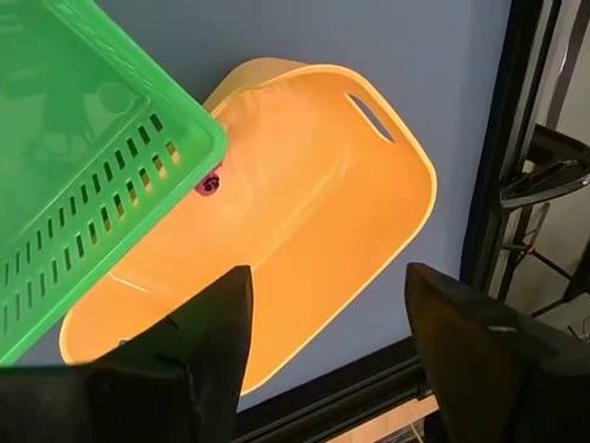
Depth-wise, which is further back, pixel (239, 414) or pixel (344, 273)? Tell me briefly.
Answer: Pixel (239, 414) sits farther back.
does the camera sit more than 0.8 m from pixel (306, 372)
True or false?
Answer: false
ok so pixel (259, 299) and pixel (86, 22), which one is further away from the camera in this shot
Tell me briefly.
Answer: Looks like pixel (259, 299).
Estimate how far from the lens pixel (481, 47) is. Tell me briefly.
Answer: Close to 0.218 m.
Tell me the distance from the viewpoint to pixel (473, 214). Tell me briefly.
Answer: Its depth is about 0.291 m.
Report the point-to-point distance between pixel (86, 22) and pixel (259, 299). Tell me briefly.
Answer: About 0.158 m, straight-line.
Straight-line distance, pixel (239, 414) to pixel (481, 47)? Tell me briefly.
Answer: ~0.300 m
